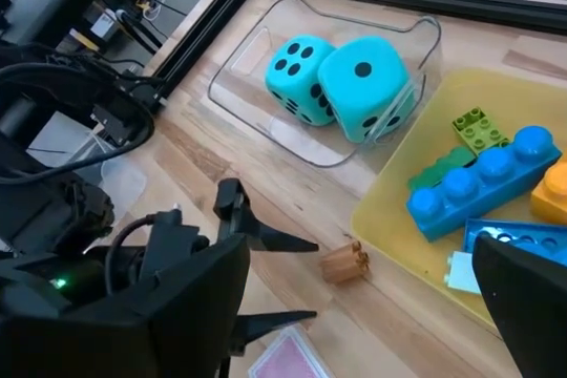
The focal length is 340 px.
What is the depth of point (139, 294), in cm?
6.6
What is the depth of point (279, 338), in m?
0.341
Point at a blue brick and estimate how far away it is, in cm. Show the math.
Pixel: (479, 187)
Opposite edges: (416, 222), (553, 143)
Size in pixels = sqrt((553 - 416)^2 + (222 - 143)^2) = 158 px
Physical size ≈ 12.1 cm
Distance from the camera = focal length * physical size / size in pixels = 340 * 12.1 / 158 = 26.0 cm
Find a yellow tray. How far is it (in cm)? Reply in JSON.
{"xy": [521, 103], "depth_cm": 30.1}
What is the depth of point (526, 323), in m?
0.082
